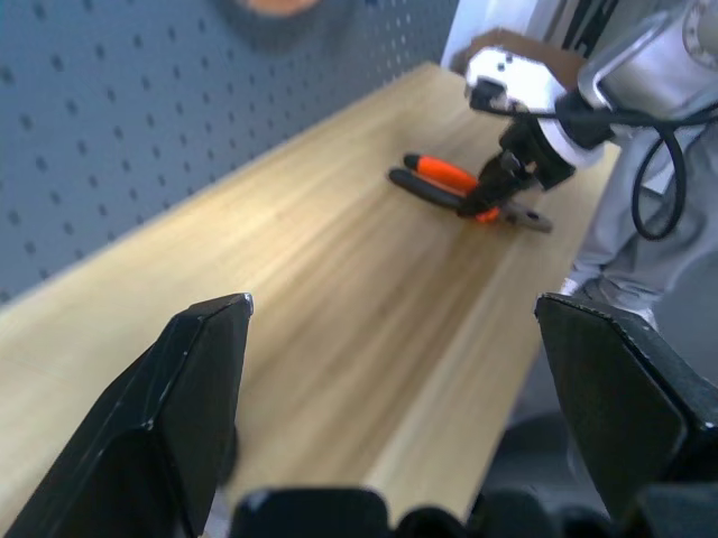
Operator: I'd like to know the distance between the spot at (156, 183) and the spot at (223, 311).
1. 27.7 cm
2. 16.3 cm
Robot: 1.
Operator: Give me the range from the camera to the spot at (302, 215).
1. 136.8 cm
2. 71.3 cm
3. 37.2 cm
Robot: 3.
Operator: Depth reading at the spot at (156, 183)?
1. 58.0 cm
2. 32.4 cm
Robot: 2.
Operator: For my depth test, please say which of the spot at (223, 311) and the spot at (84, 36) is the farther object.
1. the spot at (84, 36)
2. the spot at (223, 311)
Robot: 1.
Operator: What's the range from the camera to the spot at (182, 360)?
1. 6.9 cm
2. 3.6 cm
Robot: 1.
